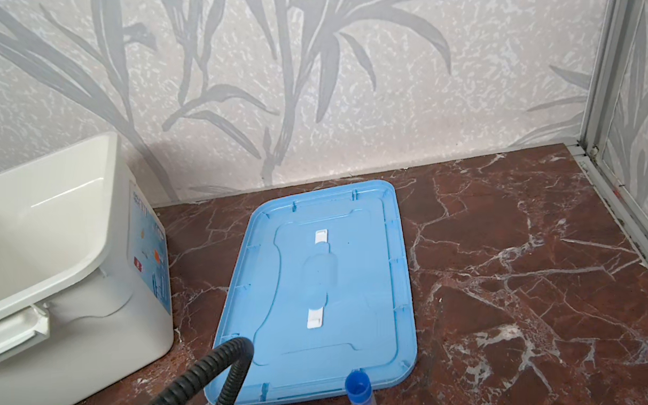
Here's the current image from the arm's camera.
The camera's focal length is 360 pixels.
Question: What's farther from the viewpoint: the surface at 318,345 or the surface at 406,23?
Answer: the surface at 406,23

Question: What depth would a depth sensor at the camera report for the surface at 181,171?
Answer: roughly 76.9 cm

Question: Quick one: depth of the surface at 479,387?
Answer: roughly 33.7 cm

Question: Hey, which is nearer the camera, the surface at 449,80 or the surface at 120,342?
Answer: the surface at 120,342

